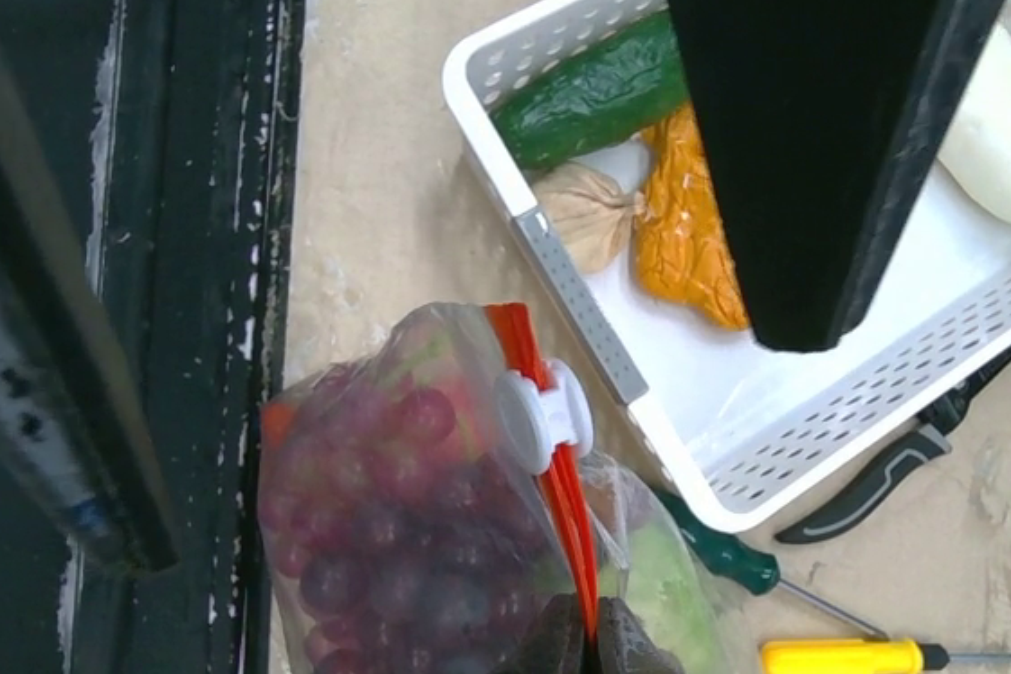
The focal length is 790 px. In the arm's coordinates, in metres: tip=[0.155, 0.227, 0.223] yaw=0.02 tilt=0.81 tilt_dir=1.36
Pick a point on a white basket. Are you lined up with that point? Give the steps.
White basket: pixel (755, 417)
Where the gripper would land if lowered straight down: (481, 518)
Error right in the image: about 0.133 m
Error up in the image: about 0.045 m
Image right, in the arm's axes = (cos(yaw), sin(yaw)) = (cos(0.02), sin(0.02)) = (1.000, 0.020)
Image up, in the arm's axes = (-sin(yaw), cos(yaw)) = (-0.020, 1.000)
Move = error right * image right + error up * image up = 0.133 * (1.000, 0.020) + 0.045 * (-0.020, 1.000) = (0.132, 0.048) m
Goal = tip + move = (0.155, 0.227) + (0.132, 0.048) = (0.287, 0.275) m
Length of the move = sqrt(0.132^2 + 0.048^2) = 0.140 m
Lined up (within 0.02 m)? 0.140 >= 0.02, so no
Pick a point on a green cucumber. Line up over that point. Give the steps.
Green cucumber: pixel (613, 89)
Where the gripper would land if lowered straight down: (481, 518)
Error right in the image: about 0.052 m
Error up in the image: about 0.183 m
Image right, in the arm's axes = (cos(yaw), sin(yaw)) = (cos(0.02), sin(0.02)) = (1.000, 0.020)
Image up, in the arm's axes = (-sin(yaw), cos(yaw)) = (-0.020, 1.000)
Move = error right * image right + error up * image up = 0.052 * (1.000, 0.020) + 0.183 * (-0.020, 1.000) = (0.048, 0.184) m
Goal = tip + move = (0.155, 0.227) + (0.048, 0.184) = (0.203, 0.411) m
Length of the move = sqrt(0.048^2 + 0.184^2) = 0.190 m
Lined up to begin with (within 0.02 m)? 0.190 >= 0.02, so no
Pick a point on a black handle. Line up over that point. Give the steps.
Black handle: pixel (921, 444)
Where the gripper would land if lowered straight down: (481, 518)
Error right in the image: about 0.222 m
Error up in the image: about 0.032 m
Image right, in the arm's axes = (cos(yaw), sin(yaw)) = (cos(0.02), sin(0.02)) = (1.000, 0.020)
Image up, in the arm's axes = (-sin(yaw), cos(yaw)) = (-0.020, 1.000)
Move = error right * image right + error up * image up = 0.222 * (1.000, 0.020) + 0.032 * (-0.020, 1.000) = (0.221, 0.036) m
Goal = tip + move = (0.155, 0.227) + (0.221, 0.036) = (0.376, 0.263) m
Length of the move = sqrt(0.221^2 + 0.036^2) = 0.224 m
Lined up to begin with (within 0.02 m)? 0.224 >= 0.02, so no
